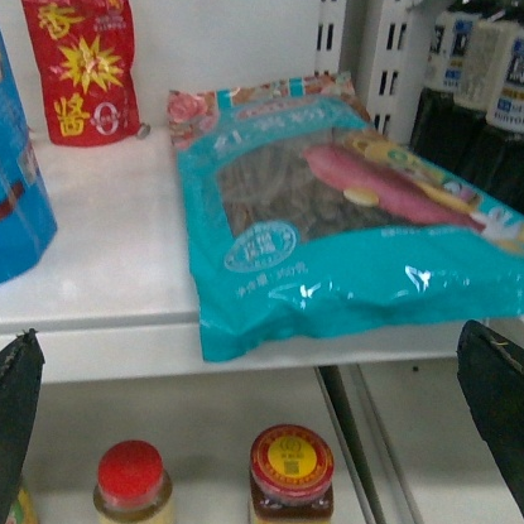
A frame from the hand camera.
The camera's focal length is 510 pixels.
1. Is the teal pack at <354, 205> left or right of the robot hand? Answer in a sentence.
Pretty sure it's right.
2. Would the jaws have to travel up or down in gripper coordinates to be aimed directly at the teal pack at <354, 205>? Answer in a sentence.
You'd move down.
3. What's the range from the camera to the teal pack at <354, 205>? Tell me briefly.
29.0 centimeters.
